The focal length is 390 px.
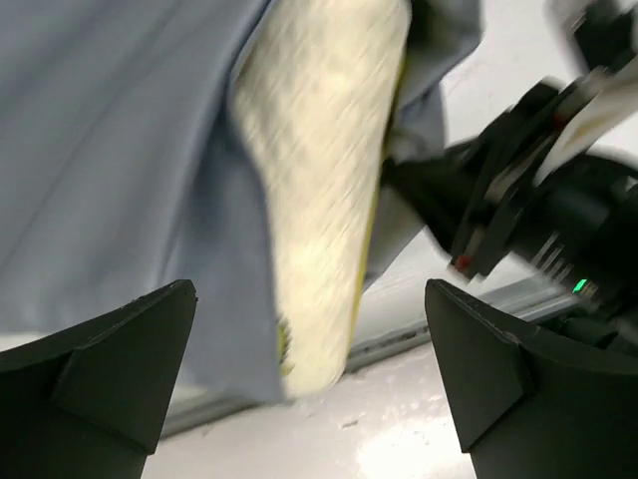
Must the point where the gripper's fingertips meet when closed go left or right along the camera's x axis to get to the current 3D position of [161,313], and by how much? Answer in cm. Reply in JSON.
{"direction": "left", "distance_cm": 4.5}

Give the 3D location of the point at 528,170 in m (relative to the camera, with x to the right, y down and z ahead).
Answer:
(0.091, -0.033, 0.170)

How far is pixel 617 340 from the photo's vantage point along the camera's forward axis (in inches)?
14.11

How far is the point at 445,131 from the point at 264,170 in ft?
0.403

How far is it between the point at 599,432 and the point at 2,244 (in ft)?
1.272

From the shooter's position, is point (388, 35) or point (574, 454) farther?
point (388, 35)

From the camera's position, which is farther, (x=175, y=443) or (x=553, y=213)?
(x=175, y=443)

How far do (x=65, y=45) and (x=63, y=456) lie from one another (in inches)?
12.34

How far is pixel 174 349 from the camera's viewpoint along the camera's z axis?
133 millimetres

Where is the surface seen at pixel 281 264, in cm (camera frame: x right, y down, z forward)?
(-2.6, 1.3, 25.7)

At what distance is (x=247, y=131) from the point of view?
237 mm

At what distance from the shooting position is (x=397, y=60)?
0.231 m

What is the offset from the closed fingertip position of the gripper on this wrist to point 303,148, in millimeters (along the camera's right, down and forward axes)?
(-5, -74, 83)

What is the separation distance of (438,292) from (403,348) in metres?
0.313

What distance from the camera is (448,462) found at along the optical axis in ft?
1.486

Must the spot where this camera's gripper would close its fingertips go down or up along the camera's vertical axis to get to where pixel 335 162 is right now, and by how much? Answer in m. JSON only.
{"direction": "up", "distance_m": 0.066}

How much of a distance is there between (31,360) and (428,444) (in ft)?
1.513

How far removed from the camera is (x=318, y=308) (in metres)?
0.271

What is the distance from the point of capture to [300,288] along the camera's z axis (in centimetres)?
26.4

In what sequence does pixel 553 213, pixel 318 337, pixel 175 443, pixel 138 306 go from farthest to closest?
pixel 175 443 > pixel 318 337 > pixel 553 213 > pixel 138 306

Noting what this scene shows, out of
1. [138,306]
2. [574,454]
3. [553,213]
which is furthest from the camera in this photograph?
[553,213]

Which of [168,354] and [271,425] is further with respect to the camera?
[271,425]

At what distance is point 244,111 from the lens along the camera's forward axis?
236 mm

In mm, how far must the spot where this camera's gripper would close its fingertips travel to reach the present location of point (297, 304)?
122

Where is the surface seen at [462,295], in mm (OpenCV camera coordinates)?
(43, 16, 120)

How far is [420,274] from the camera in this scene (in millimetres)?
415

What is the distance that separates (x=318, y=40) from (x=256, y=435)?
383 millimetres
